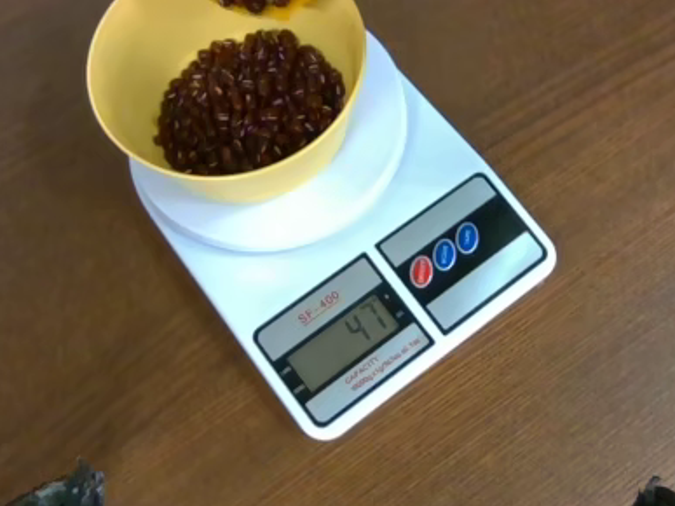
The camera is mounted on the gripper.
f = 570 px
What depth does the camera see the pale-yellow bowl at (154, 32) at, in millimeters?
About 264 millimeters
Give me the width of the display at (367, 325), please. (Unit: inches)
About 0.8 inches
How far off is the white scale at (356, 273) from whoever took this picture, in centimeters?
About 27.6 centimeters
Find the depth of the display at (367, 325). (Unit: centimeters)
About 27.1 centimeters
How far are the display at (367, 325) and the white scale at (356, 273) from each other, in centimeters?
About 2.6 centimeters
